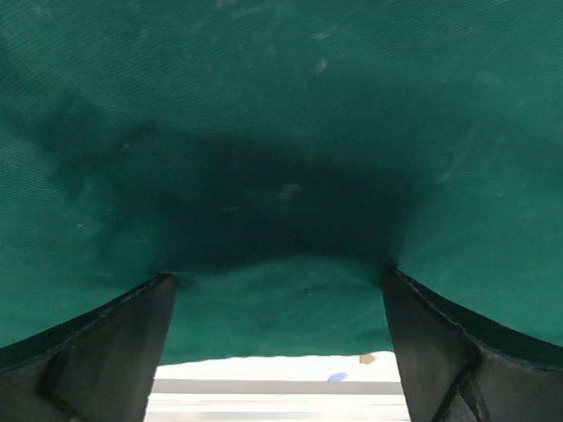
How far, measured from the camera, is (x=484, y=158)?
111 mm

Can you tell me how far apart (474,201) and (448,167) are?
1.9 centimetres

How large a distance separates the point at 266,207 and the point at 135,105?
4.7 centimetres

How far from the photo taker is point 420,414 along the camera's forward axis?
0.104 metres

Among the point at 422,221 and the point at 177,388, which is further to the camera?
the point at 177,388

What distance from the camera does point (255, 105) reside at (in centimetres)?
9.9

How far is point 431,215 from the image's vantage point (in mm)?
126

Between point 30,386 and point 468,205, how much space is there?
0.401 feet

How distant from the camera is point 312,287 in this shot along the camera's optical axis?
5.90 inches

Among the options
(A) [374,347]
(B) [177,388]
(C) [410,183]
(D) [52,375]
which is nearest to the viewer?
(D) [52,375]

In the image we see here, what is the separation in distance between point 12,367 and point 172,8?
0.245 feet

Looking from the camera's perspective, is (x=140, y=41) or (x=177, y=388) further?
(x=177, y=388)

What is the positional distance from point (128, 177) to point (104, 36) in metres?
0.039

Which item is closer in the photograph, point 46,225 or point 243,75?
point 243,75

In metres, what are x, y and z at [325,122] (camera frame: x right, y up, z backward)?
(0.012, 0.023, -0.102)

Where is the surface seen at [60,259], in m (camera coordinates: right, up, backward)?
(-0.076, -0.017, -0.136)

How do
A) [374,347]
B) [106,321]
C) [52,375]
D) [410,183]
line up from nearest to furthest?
[52,375] → [106,321] → [410,183] → [374,347]

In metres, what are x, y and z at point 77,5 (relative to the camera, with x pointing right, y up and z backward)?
(-0.042, 0.043, -0.082)

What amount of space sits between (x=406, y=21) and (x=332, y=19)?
0.017m

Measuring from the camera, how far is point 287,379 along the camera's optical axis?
0.734 feet

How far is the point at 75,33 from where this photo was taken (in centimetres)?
8.6

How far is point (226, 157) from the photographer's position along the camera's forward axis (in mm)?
109

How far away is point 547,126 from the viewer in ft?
0.340
